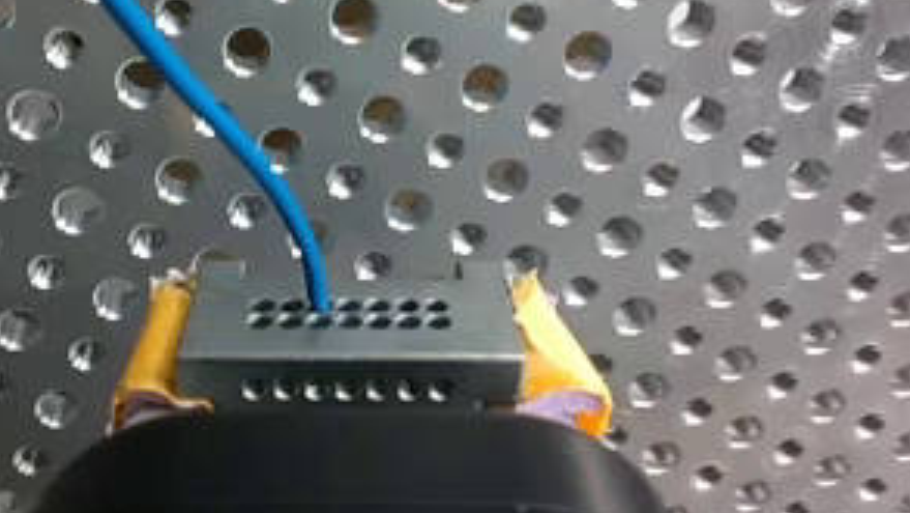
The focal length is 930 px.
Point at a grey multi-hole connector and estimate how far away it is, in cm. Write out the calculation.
Location: (414, 346)
Endpoints: (184, 334), (517, 334)
Apparent size = 517 - 184 = 333 px
Physical size ≈ 4.0 cm
Distance = focal length × physical size / apparent size = 930 × 4.0 / 333 = 11.2 cm
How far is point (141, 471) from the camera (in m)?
0.08
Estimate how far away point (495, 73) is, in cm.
18.0
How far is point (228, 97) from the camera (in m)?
0.17
